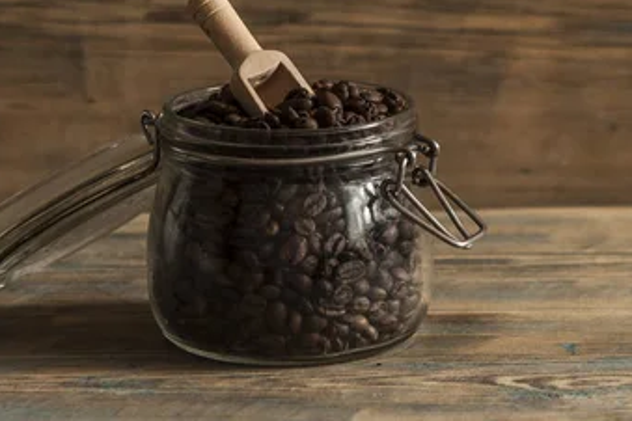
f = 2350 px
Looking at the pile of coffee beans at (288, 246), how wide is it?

9.6 centimeters

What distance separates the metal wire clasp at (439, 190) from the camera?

87.5 centimeters

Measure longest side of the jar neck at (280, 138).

9.1 centimeters

